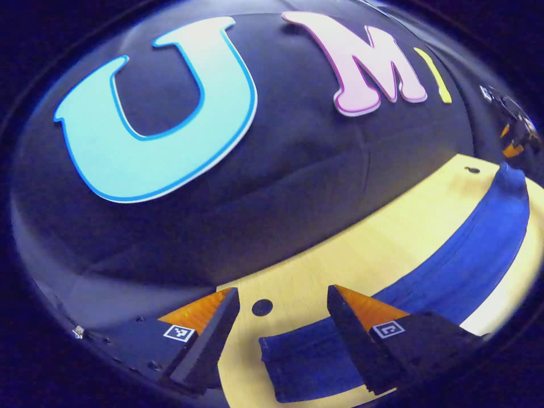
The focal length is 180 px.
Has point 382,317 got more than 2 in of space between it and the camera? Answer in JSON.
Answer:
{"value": true}
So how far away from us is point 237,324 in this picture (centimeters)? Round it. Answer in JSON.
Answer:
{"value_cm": 30}
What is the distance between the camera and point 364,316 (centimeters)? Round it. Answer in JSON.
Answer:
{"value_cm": 8}
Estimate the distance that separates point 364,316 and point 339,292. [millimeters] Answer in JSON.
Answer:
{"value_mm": 39}
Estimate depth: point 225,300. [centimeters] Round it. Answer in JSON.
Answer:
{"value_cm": 11}
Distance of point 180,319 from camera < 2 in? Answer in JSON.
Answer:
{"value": false}
